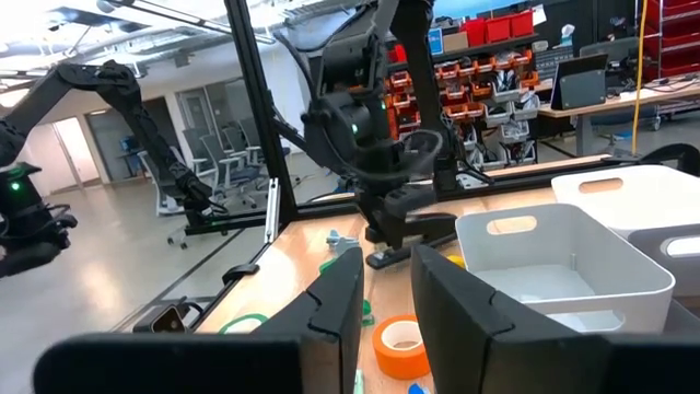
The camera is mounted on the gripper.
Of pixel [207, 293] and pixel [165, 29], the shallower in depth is pixel [207, 293].
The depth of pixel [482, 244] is 45 cm.
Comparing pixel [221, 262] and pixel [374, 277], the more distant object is pixel [221, 262].
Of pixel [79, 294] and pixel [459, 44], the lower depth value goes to pixel [459, 44].
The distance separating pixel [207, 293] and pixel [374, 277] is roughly 226 cm.
